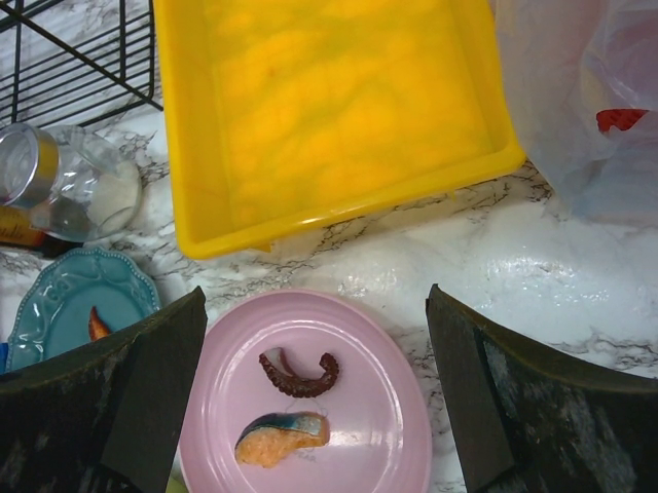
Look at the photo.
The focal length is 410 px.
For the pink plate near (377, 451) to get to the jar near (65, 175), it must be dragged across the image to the left.
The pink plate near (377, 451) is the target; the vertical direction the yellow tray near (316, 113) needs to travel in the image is down.
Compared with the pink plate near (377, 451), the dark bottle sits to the left in the photo.
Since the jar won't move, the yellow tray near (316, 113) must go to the left in the image to meet it.
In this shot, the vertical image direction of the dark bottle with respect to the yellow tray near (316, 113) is down.
